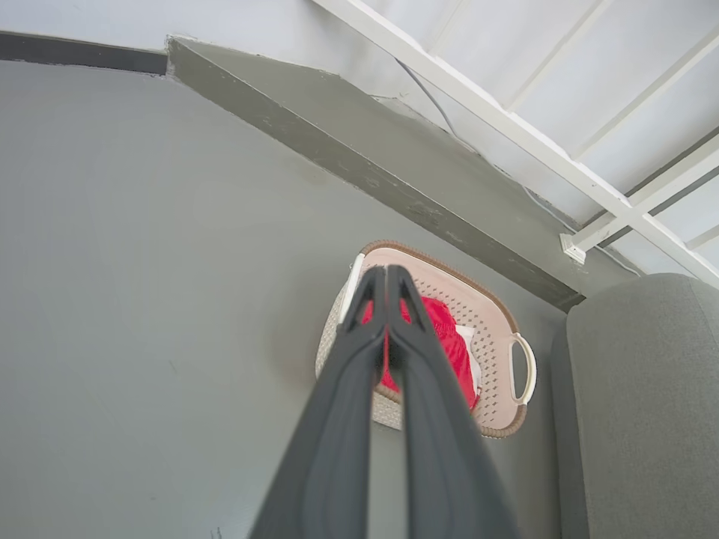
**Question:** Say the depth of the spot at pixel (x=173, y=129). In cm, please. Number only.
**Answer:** 63.9

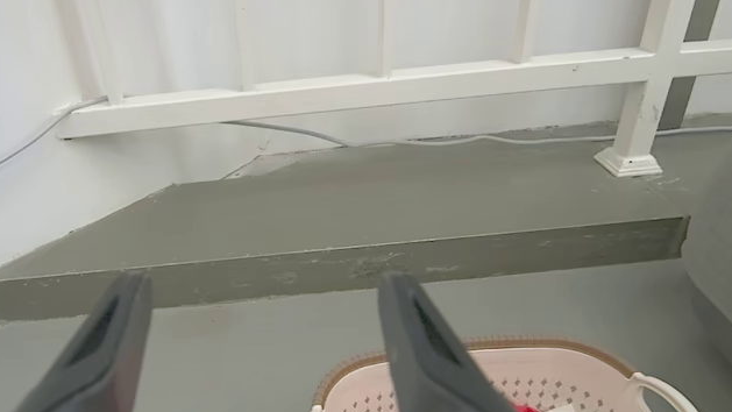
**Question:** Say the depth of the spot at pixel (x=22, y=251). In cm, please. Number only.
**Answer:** 75.7

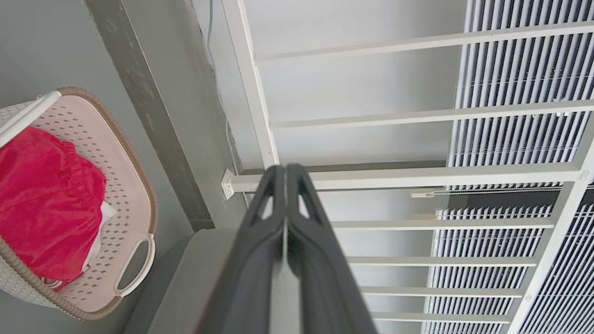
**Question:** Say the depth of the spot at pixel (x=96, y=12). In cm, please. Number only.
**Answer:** 60.7

